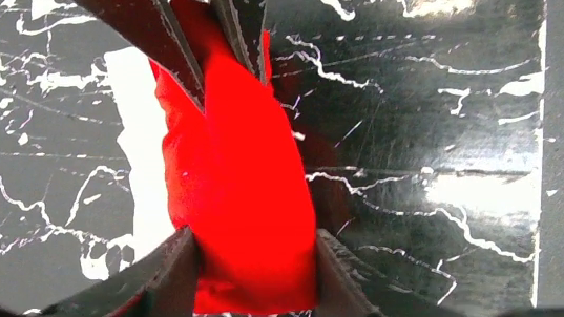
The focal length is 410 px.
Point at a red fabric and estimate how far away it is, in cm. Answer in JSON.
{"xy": [234, 169], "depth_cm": 12.1}
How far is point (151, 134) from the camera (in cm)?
20.4
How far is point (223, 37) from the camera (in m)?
0.131
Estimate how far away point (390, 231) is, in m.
0.158
